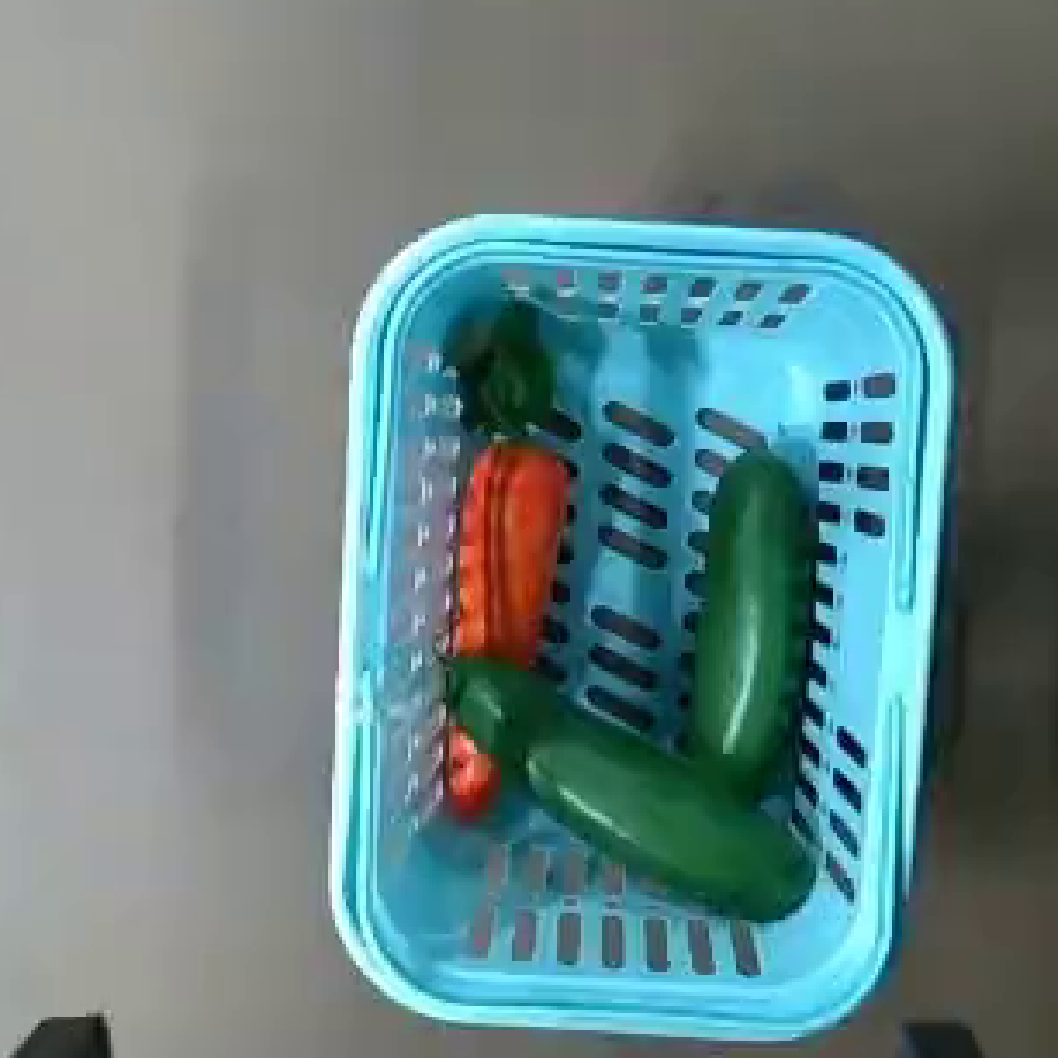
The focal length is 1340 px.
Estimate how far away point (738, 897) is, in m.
0.522
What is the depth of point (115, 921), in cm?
62.0
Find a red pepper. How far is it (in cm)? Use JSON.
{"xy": [506, 561], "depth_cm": 55.9}
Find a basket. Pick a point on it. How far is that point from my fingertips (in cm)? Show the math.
Where the fingertips would meet: at (515, 1035), depth ~ 15.6 cm
Basket: at (382, 928), depth ~ 46.3 cm
Forward = object depth - fingertip depth = 46.3 - 15.6 = 30.7 cm
Right of the fingertips ~ -6.3 cm
Down from the fingertips ~ 7.1 cm
Straight-line distance = sqrt(forward**2 + right**2 + down**2) = sqrt(30.7**2 + (-6.3)**2 + 7.1**2) = 32.1 cm
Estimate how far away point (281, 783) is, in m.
0.613
